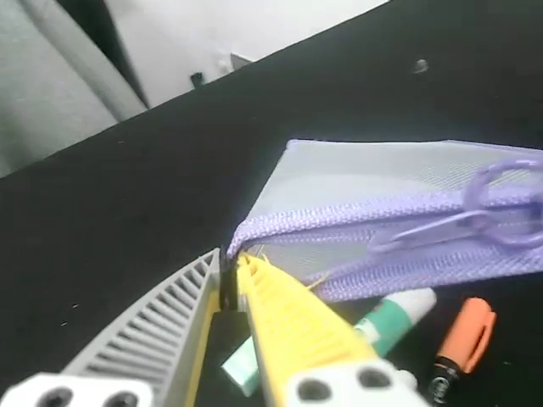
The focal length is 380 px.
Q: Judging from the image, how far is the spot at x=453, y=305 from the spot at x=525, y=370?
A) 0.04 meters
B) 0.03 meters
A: A
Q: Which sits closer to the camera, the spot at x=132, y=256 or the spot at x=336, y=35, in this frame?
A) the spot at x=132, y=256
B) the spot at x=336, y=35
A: A
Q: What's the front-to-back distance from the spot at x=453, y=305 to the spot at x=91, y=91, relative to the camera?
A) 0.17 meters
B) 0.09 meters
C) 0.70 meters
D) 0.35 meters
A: D
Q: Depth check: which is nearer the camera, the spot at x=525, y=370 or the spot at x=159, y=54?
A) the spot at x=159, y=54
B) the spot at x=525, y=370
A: B
